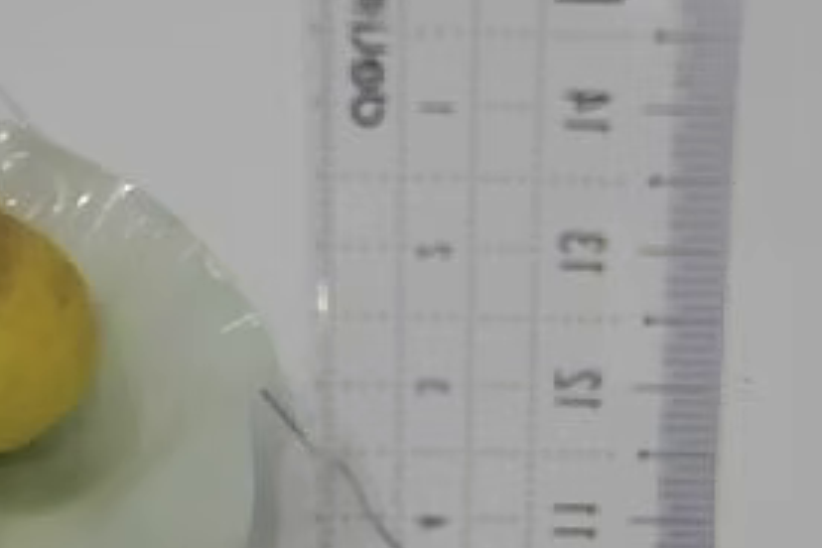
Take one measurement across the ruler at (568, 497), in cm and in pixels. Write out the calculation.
Physical size ≈ 3.0 cm
Edge pixels: (319, 494), (709, 499)
Size in the image = √((709 − 319)² + (499 − 494)²) = 390 px
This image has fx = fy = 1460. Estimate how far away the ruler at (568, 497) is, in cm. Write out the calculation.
Distance from the camera = focal length × physical size / size in the image = 1460 × 3.0 / 390 = 11.2 cm
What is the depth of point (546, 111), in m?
0.105
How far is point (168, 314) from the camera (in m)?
0.410
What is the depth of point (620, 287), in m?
0.108
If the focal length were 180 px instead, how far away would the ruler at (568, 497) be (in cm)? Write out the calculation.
Distance from the camera = focal length × physical size / size in the image = 180 × 3.0 / 390 = 1.4 cm
